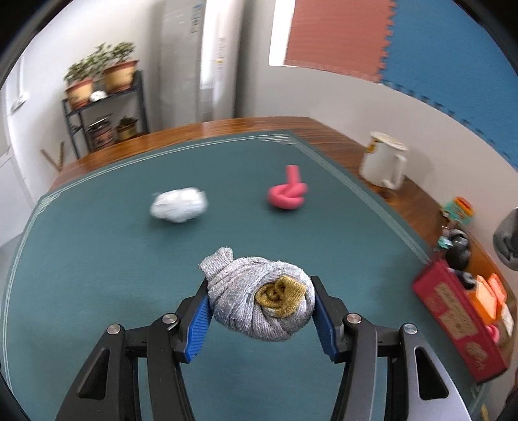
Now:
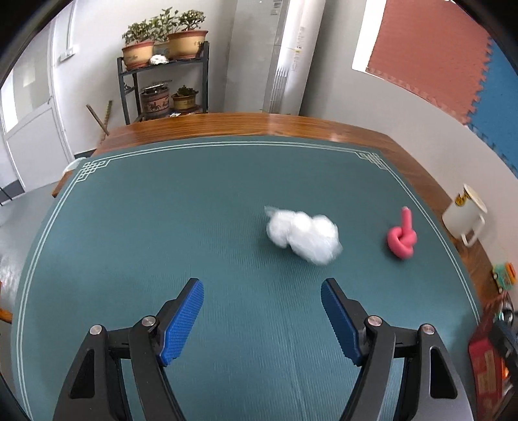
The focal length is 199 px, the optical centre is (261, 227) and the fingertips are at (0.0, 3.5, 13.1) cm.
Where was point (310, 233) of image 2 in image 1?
[176, 201]
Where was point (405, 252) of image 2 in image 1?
[290, 203]
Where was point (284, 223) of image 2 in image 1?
[160, 200]
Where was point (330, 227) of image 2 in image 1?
[194, 193]
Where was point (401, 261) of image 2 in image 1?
[288, 211]
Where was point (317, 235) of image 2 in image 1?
[181, 201]
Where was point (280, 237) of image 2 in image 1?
[160, 212]
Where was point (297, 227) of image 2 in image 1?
[168, 200]
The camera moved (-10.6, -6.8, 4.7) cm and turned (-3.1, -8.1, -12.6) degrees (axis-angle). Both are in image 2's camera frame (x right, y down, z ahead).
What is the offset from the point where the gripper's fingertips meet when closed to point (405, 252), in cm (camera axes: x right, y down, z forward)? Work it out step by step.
In image 1: (290, 203)
Lens distortion: too large to triangulate
Depth: about 21.1 cm
Right of the camera: about 18.9 cm
Down from the camera: about 3.3 cm
Offset = (right, down, depth) - fingertips = (18.9, 3.3, 21.1) - (0.0, 3.5, 13.1) = (18.9, -0.2, 8.0) cm
Would the fingertips close on that exact spot? no
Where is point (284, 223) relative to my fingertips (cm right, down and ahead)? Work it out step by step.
In image 1: (160, 200)
Lens distortion: too large to triangulate
Depth: about 19.8 cm
Right of the camera = (x - centre x) * depth / focal length = (284 - 261) * 19.8 / 199 = 2.3 cm
Down from the camera = (y - centre y) * depth / focal length = (223 - 227) * 19.8 / 199 = -0.4 cm
Offset = (right, down, depth) - fingertips = (2.3, -0.4, 19.8) - (0.0, 3.5, 13.1) = (2.3, -3.9, 6.7) cm
Would the fingertips close on that exact spot? no
